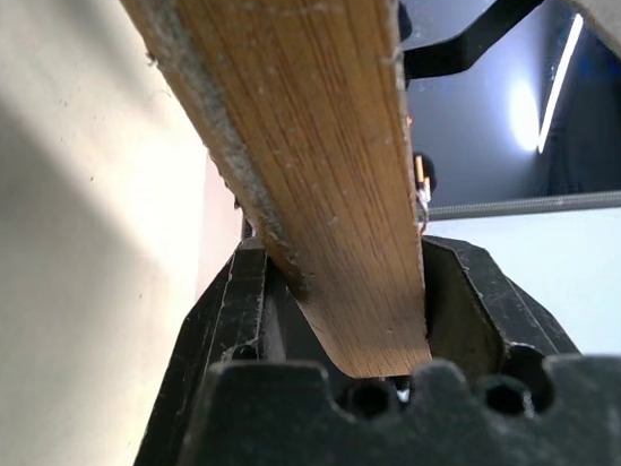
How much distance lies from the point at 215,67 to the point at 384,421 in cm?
5.3

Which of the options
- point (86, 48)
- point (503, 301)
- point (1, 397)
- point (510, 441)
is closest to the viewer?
point (510, 441)

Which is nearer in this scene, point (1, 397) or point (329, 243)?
point (329, 243)

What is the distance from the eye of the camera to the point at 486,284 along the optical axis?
0.073m

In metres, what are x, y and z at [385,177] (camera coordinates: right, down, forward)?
(0.011, -0.008, 0.063)

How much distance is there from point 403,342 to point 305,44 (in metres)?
0.069

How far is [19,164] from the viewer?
167 mm

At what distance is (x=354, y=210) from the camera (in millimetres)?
67

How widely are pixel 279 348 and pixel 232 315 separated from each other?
0.013m

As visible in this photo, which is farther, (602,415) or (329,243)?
(329,243)

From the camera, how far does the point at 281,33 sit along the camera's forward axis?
60 millimetres

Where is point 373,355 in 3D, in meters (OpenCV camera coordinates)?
(0.015, 0.030, 0.108)

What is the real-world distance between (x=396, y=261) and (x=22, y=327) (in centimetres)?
15.0

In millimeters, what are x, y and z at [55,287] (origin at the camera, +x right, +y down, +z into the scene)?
(-103, 22, 181)

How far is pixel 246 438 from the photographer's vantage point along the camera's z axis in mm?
52

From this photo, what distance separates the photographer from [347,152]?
6.2cm

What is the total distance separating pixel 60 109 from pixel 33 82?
0.055ft

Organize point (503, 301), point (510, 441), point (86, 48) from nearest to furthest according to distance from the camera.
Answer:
1. point (510, 441)
2. point (503, 301)
3. point (86, 48)

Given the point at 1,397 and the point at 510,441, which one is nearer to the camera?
the point at 510,441

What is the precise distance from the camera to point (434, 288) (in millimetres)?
91

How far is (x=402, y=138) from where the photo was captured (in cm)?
6.2

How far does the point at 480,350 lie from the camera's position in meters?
0.070

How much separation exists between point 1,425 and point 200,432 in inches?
5.46
